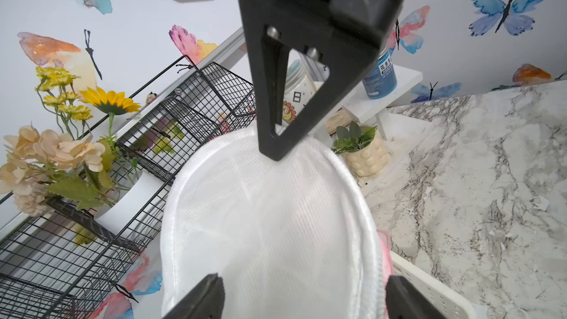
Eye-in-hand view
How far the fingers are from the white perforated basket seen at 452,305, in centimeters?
It measures 26.2cm.
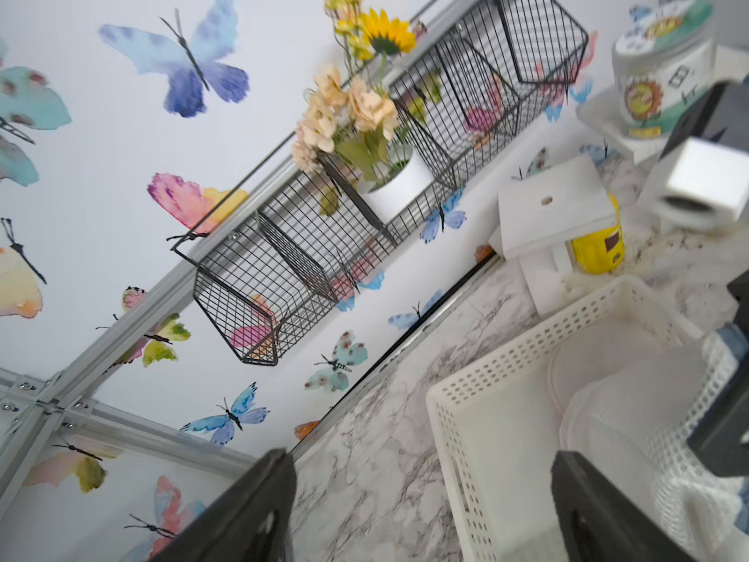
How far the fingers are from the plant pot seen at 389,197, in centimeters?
It measures 32.2cm.
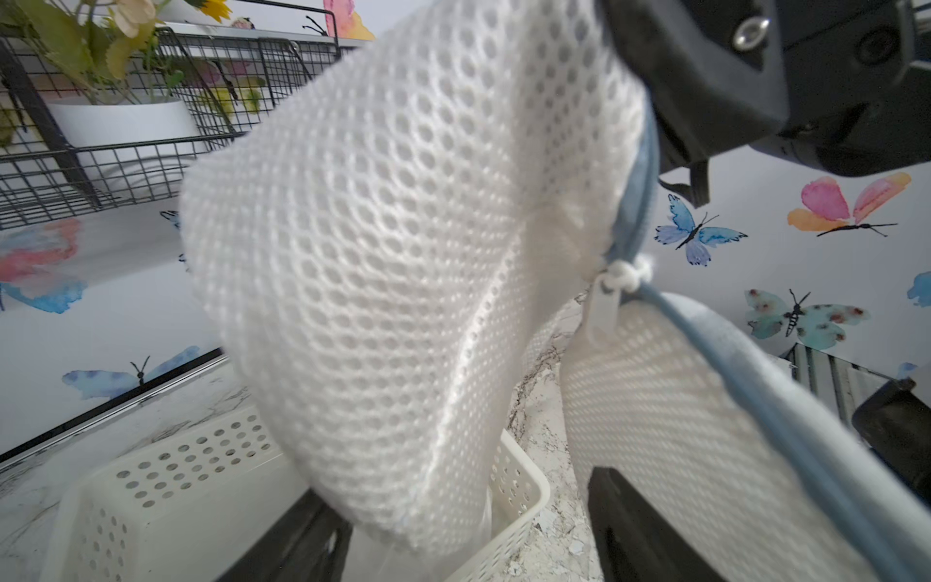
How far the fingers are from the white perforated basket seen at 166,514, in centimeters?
It measures 40.9cm.
